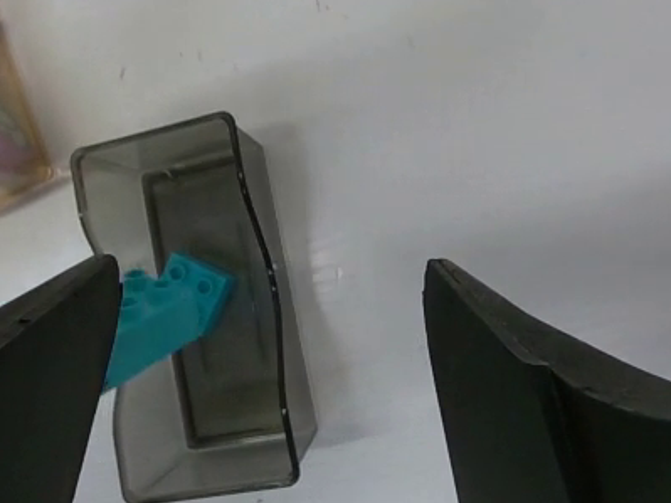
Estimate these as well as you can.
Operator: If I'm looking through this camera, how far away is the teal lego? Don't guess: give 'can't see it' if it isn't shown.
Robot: 10 in
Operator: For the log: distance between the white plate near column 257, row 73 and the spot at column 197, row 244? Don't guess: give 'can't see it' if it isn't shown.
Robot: can't see it
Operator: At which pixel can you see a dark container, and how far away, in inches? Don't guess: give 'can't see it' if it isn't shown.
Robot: column 229, row 412, 14 in
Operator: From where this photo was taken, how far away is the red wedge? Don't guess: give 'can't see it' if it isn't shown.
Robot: can't see it
